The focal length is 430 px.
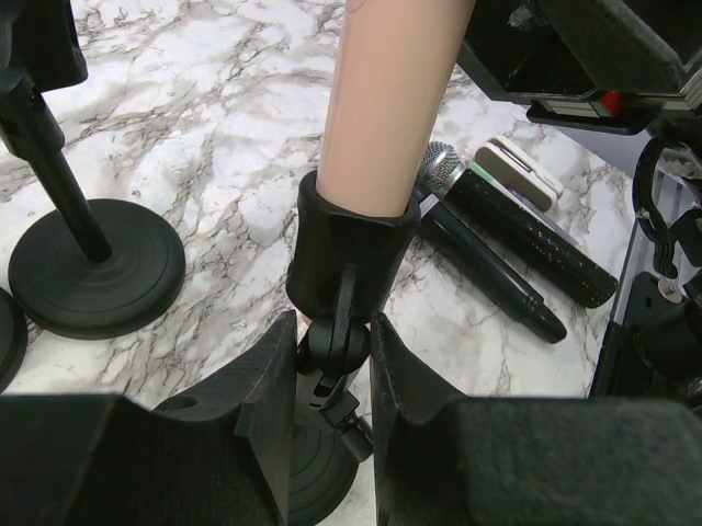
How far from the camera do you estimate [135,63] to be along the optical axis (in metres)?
0.433

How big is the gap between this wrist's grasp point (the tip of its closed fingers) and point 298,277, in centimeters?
2.0

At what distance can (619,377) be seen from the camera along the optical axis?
0.388m

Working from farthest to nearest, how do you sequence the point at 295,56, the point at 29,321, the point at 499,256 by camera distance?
the point at 295,56 → the point at 499,256 → the point at 29,321

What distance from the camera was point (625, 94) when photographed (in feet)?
0.365

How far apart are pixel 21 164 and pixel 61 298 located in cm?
14.0

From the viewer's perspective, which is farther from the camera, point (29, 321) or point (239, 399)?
point (29, 321)

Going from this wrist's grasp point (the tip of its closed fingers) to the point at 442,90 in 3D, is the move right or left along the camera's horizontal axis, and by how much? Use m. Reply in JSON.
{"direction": "right", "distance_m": 0.031}

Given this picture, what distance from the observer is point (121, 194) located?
1.158 feet

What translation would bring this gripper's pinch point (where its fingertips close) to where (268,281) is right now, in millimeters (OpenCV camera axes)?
(-64, -9, 201)

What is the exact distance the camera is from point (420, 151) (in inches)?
5.01

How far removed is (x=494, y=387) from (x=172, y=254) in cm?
27.9

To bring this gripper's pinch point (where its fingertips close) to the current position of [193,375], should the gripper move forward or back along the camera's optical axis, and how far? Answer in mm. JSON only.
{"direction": "forward", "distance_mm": 148}

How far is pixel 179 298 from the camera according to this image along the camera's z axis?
12.68 inches

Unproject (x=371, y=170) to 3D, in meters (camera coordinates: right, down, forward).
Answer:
(0.005, -0.028, 0.125)

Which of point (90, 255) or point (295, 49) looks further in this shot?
point (295, 49)

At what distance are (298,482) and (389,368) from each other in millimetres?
212

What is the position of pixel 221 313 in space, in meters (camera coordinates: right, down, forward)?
(-0.101, 0.034, 0.325)

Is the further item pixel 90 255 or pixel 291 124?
pixel 291 124

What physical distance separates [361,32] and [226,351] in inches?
10.03

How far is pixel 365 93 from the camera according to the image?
0.115 metres

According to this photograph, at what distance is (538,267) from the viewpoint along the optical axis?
1.408ft

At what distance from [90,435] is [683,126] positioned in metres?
0.181

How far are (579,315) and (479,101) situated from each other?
313mm

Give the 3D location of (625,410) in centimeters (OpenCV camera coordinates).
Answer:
(2.2, 1.1, 3.4)

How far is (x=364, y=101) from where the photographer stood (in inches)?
4.56

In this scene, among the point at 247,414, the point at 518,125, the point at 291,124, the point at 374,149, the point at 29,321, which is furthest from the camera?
the point at 518,125
